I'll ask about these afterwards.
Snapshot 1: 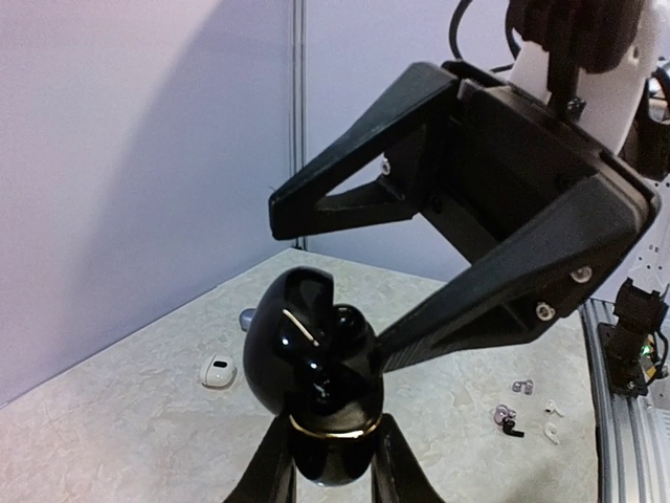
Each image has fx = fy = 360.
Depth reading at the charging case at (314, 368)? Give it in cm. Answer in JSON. {"value_cm": 8.5}
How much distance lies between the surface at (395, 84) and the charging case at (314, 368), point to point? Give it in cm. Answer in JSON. {"value_cm": 9.8}
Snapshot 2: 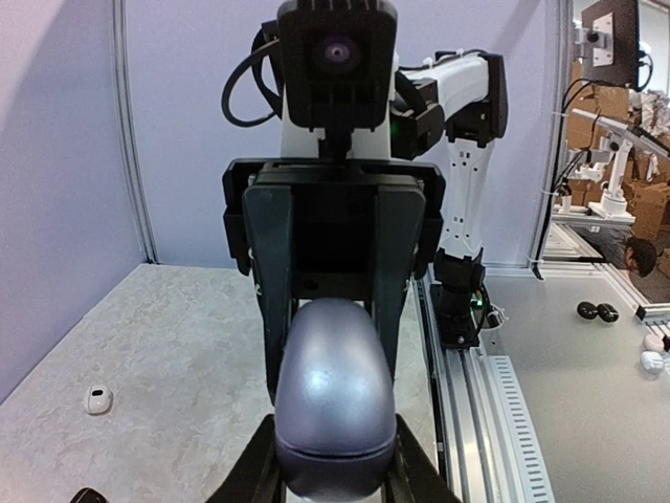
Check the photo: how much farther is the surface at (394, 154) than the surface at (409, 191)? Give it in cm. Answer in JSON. {"value_cm": 11.8}
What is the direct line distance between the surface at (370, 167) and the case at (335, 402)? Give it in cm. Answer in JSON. {"value_cm": 11.4}
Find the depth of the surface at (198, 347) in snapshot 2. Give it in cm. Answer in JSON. {"value_cm": 57.8}
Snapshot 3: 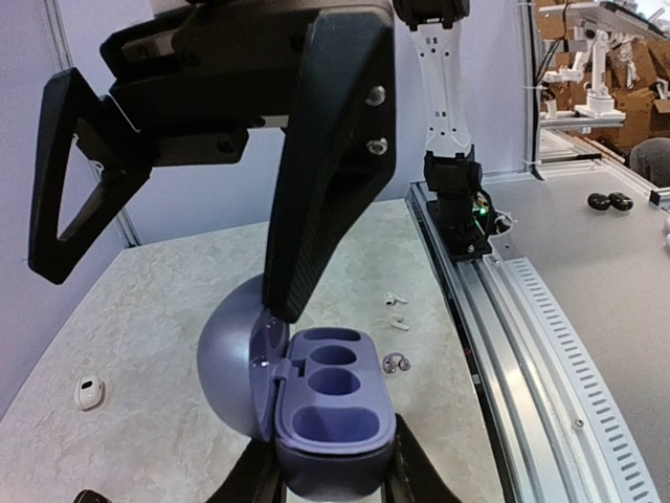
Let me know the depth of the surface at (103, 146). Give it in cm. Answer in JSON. {"value_cm": 12.5}
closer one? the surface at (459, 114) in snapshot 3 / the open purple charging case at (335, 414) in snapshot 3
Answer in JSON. {"value": "open purple charging case at (335, 414) in snapshot 3"}
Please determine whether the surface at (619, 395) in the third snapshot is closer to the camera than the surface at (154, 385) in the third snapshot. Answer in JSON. {"value": true}
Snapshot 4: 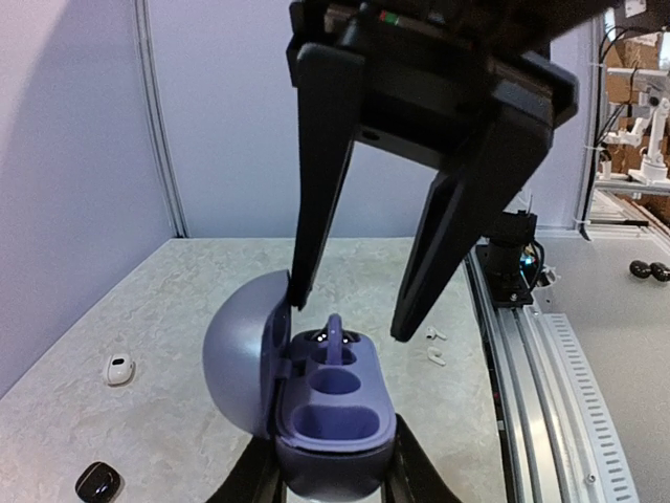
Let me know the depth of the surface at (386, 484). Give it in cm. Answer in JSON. {"value_cm": 7.8}
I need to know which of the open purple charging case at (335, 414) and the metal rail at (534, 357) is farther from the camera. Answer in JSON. {"value": "metal rail"}
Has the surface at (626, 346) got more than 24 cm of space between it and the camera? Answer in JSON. {"value": true}
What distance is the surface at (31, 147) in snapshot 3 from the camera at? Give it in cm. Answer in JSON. {"value_cm": 53.7}
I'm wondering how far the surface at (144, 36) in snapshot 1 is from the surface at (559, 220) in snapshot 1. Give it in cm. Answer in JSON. {"value_cm": 62.9}
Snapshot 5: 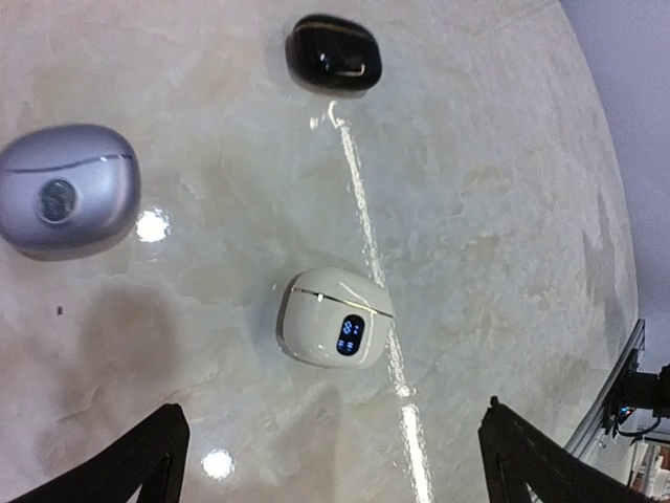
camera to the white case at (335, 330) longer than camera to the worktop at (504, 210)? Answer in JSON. {"value": false}
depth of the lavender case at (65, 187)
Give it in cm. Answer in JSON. {"value_cm": 10.0}
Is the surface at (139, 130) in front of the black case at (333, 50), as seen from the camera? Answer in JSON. {"value": true}
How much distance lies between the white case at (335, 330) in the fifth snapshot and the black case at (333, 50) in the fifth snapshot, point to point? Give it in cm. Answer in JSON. {"value_cm": 14.1}
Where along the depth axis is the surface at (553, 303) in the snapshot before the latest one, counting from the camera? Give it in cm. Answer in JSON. {"value_cm": 49.4}
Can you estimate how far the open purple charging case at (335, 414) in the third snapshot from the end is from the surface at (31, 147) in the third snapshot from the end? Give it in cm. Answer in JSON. {"value_cm": 81.4}
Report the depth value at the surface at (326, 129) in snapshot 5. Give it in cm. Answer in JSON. {"value_cm": 18.6}
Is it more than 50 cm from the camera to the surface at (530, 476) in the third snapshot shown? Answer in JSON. {"value": false}
